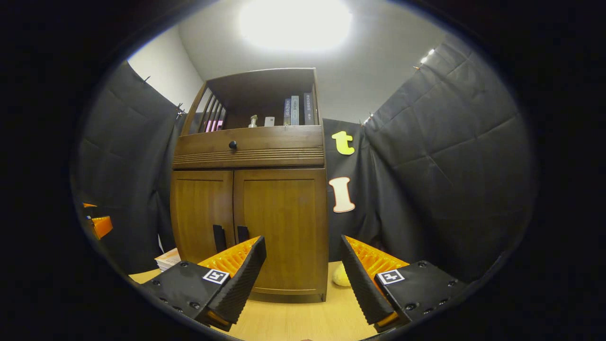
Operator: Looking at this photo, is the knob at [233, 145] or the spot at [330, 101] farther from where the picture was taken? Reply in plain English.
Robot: Of the knob at [233, 145] and the spot at [330, 101], the camera is farther from the spot at [330, 101].
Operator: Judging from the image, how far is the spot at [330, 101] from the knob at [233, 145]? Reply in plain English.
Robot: Measured point to point, the spot at [330, 101] and the knob at [233, 145] are 145.0 cm apart.
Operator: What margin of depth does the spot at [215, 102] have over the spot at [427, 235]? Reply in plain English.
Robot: Along the optical axis, the spot at [215, 102] is offset behind the spot at [427, 235] by 11.2 cm.
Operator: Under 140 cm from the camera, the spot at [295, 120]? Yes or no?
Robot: yes
